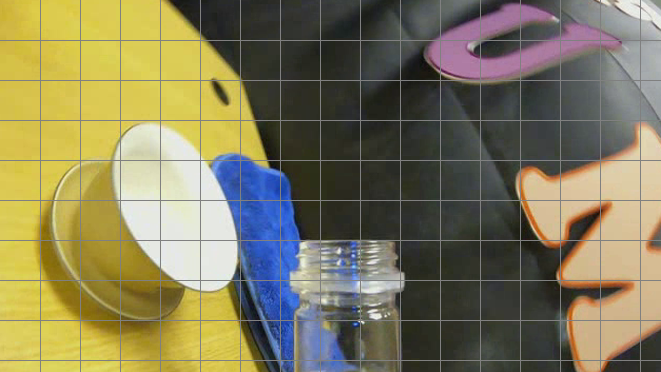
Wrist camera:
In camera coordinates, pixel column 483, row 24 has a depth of 47.3 cm.
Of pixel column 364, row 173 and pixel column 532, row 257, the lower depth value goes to pixel column 532, row 257.
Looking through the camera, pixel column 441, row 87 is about 49.4 cm away.
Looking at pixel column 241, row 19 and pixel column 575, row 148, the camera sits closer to pixel column 575, row 148.
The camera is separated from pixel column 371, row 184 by 50.1 cm.
